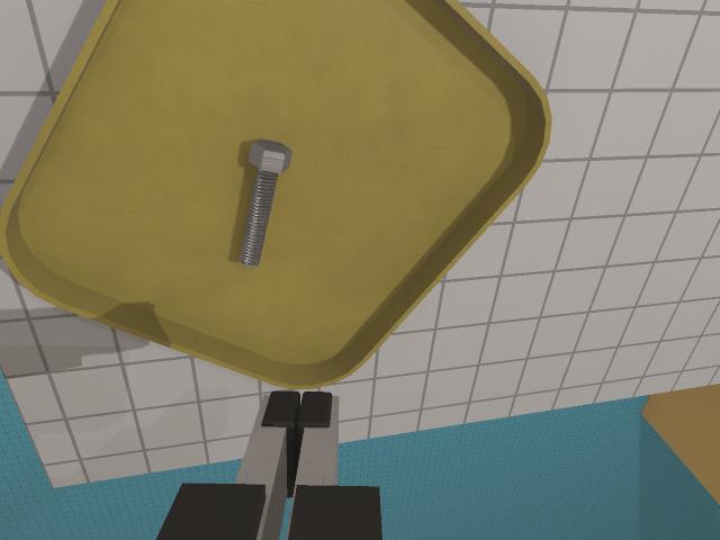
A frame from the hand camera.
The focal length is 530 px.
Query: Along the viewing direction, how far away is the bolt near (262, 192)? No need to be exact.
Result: 237 mm
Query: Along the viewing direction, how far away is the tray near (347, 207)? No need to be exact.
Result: 264 mm
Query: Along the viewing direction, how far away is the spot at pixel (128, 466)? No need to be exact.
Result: 333 mm
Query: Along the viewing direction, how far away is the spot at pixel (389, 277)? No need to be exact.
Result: 295 mm
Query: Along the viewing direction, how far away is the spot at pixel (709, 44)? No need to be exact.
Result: 264 mm
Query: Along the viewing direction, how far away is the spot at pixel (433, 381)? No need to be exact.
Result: 357 mm
